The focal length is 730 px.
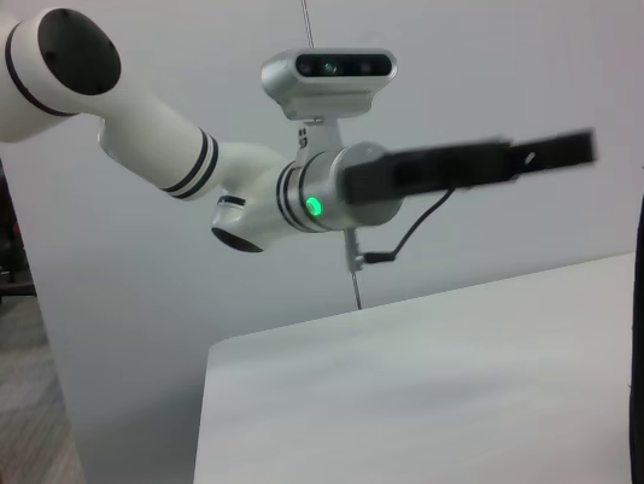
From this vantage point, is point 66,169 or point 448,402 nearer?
point 448,402

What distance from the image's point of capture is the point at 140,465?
3.090 feet

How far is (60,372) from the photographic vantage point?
0.911 meters

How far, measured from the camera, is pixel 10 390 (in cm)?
319.8

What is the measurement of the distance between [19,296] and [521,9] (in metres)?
4.822

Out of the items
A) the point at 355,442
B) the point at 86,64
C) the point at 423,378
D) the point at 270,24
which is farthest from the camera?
the point at 270,24

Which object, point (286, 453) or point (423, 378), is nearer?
point (286, 453)

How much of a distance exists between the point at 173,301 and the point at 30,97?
0.457 metres

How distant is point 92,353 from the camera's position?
90.9 centimetres

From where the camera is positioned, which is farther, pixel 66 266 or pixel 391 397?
pixel 66 266

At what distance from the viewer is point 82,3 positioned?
82.3 centimetres

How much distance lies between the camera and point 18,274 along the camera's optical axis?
4.762 metres

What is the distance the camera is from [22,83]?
0.474 m

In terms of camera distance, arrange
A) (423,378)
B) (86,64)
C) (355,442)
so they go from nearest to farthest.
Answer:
(86,64), (355,442), (423,378)

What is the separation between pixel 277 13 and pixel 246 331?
38.7cm

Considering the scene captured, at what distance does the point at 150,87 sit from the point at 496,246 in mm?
466

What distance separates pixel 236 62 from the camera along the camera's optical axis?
85.0 centimetres

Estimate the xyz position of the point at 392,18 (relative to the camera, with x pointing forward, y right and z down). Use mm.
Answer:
(859, 83, -263)

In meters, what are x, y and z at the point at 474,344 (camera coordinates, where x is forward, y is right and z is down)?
(0.714, 0.148, 0.099)

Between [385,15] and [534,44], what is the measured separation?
18.5 centimetres

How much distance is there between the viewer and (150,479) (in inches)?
37.26

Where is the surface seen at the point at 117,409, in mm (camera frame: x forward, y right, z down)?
(925, -257, 210)

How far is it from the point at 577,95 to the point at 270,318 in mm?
465
